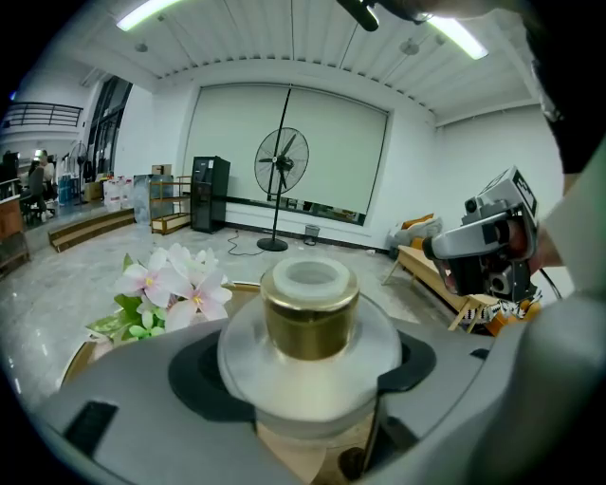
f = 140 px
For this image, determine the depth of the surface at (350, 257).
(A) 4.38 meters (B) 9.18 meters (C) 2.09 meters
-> (C) 2.09 meters
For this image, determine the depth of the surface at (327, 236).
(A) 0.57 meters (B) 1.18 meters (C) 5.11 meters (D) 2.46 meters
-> (D) 2.46 meters
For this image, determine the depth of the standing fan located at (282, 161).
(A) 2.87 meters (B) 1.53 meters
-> (B) 1.53 meters
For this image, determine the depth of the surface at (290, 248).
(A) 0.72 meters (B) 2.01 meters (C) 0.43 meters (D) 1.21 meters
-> (B) 2.01 meters
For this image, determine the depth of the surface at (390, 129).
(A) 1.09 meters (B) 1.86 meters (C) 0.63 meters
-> (B) 1.86 meters
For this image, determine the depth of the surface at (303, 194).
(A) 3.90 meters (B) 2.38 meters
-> (B) 2.38 meters
